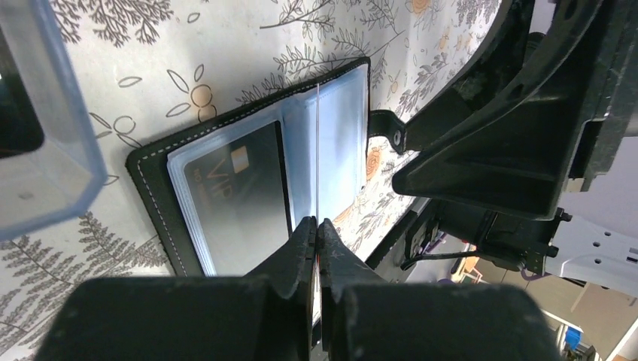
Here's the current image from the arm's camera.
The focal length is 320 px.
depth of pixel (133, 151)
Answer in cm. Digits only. 11.6
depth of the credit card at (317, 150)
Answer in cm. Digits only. 18.7
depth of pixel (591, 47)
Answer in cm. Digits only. 12.1
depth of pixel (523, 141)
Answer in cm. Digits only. 15.4
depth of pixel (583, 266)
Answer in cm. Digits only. 34.1
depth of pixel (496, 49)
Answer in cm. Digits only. 18.7
